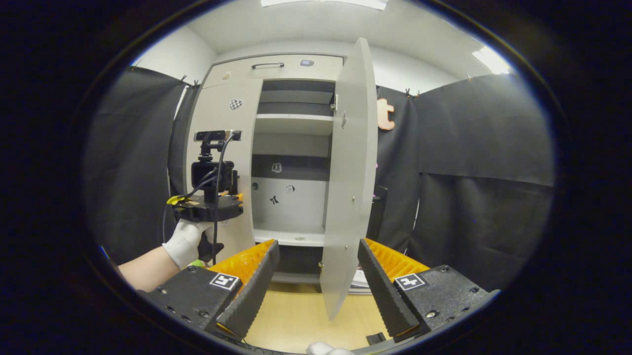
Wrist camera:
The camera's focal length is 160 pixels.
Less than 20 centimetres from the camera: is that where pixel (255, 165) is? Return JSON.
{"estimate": false}
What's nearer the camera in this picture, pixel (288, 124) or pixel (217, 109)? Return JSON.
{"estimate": "pixel (217, 109)"}
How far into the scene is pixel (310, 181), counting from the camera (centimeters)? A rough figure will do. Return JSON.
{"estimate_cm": 56}
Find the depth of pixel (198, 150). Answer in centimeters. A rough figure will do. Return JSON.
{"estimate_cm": 28}
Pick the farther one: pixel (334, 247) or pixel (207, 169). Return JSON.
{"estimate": "pixel (334, 247)"}
